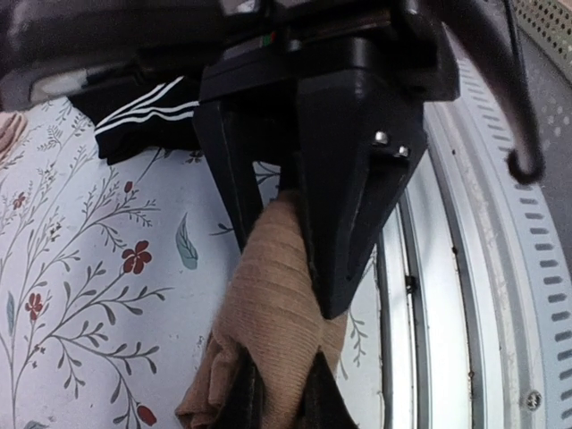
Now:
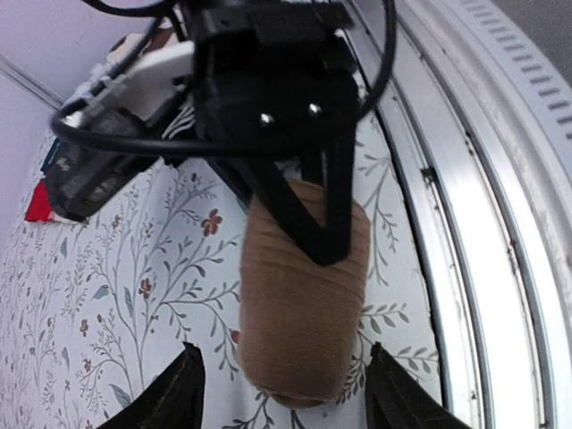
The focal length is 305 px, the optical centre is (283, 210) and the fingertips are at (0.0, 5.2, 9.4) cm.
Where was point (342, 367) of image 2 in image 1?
out of view
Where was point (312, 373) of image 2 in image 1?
out of view
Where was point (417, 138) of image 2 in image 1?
[408, 236]
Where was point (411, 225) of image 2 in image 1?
[381, 340]
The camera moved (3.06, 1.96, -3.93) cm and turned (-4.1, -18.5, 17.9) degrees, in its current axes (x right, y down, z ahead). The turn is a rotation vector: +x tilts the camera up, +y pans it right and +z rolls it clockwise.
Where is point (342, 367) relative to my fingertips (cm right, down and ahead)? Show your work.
In image 1: out of view, so can't triangulate
Estimated depth ≈ 10.8 cm
Right of the camera ≈ 2.3 cm
Down from the camera ≈ 6.2 cm
Offset = (right, down, depth) - fingertips = (2.3, 6.2, 10.8) - (0.0, 5.2, 9.4) = (2.3, 1.0, 1.4) cm
Between the fingers? maybe
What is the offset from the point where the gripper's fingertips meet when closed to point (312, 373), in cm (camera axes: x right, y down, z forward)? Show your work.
In image 1: out of view, so can't triangulate
Estimated depth ≈ 10.1 cm
Right of the camera ≈ 1.1 cm
Down from the camera ≈ 6.0 cm
Offset = (right, down, depth) - fingertips = (1.1, 6.0, 10.1) - (0.0, 5.2, 9.4) = (1.1, 0.8, 0.7) cm
Between the fingers? maybe
